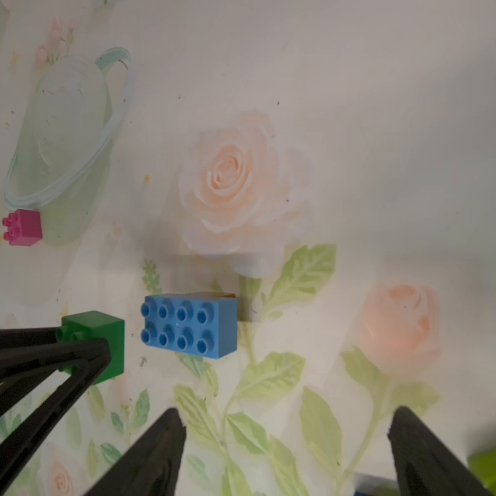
am I lined up on the light blue brick at (190, 323) to within 4 cm
=> no
How far is the green brick at (113, 324) from where the fingertips are? Answer in cm.
=> About 12.8 cm from the green brick at (113, 324).
How far past the fingertips, in the pointing direction, is the light blue brick at (190, 323)? Answer in cm.
=> About 7.6 cm along the axis.
